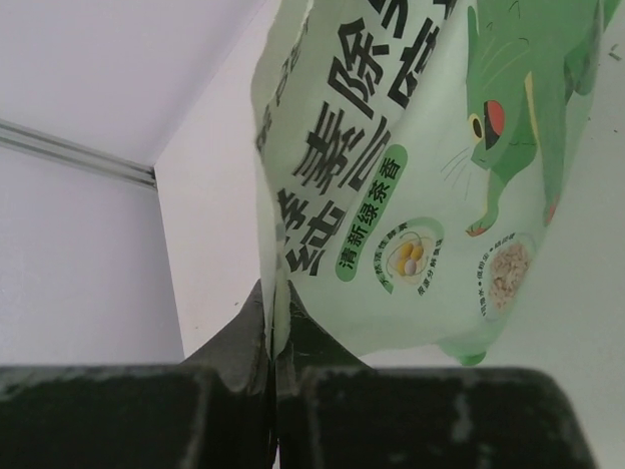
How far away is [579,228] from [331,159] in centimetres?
23.5

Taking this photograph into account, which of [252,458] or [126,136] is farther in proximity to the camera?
[126,136]

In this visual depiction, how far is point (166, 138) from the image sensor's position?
788mm

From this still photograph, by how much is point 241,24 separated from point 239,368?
693mm

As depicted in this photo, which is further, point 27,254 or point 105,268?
point 105,268

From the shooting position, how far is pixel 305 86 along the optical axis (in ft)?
0.37

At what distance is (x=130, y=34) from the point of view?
62.5 cm

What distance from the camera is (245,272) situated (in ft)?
1.75

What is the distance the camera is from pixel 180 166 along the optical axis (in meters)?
0.73

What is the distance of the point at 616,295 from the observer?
27.2 centimetres

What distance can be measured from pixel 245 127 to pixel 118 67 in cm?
24.6

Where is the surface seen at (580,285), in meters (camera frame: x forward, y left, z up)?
(0.286, -0.170, -0.032)

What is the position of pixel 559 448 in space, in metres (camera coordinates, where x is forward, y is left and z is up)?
(0.032, -0.017, -0.015)

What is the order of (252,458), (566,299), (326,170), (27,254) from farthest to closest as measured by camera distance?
(27,254) > (566,299) > (326,170) > (252,458)

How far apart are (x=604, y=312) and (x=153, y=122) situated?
2.347 ft

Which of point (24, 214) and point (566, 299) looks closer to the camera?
point (566, 299)

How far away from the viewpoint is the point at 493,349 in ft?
1.03

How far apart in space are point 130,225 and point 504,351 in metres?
0.65

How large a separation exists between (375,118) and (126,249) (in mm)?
680

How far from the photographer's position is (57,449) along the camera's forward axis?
29mm

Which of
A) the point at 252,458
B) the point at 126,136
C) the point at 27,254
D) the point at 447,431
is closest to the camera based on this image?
the point at 447,431

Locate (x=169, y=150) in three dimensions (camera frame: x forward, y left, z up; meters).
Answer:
(0.775, 0.264, 0.154)

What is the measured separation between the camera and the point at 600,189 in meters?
0.29
